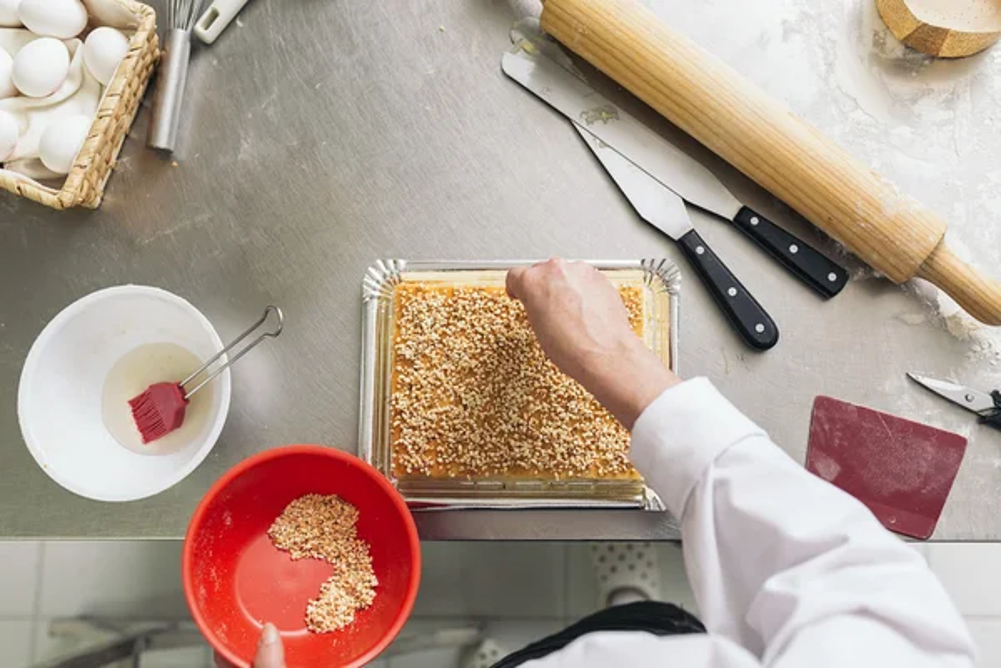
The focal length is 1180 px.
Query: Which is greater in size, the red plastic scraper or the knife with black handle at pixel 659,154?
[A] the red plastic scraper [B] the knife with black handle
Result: [B] the knife with black handle
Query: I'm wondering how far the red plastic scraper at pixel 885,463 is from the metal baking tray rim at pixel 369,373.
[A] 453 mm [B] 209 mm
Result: [A] 453 mm
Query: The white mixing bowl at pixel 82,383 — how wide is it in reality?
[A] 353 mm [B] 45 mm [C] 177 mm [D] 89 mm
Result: [C] 177 mm
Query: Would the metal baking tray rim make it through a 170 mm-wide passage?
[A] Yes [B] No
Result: [B] No
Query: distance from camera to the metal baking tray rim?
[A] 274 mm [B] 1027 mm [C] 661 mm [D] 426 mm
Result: [B] 1027 mm
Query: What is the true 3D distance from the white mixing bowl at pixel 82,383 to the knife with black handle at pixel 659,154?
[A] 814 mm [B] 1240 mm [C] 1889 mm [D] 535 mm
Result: [D] 535 mm
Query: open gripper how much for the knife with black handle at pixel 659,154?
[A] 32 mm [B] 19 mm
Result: [A] 32 mm
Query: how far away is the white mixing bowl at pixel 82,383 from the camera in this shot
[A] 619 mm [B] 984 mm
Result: [B] 984 mm
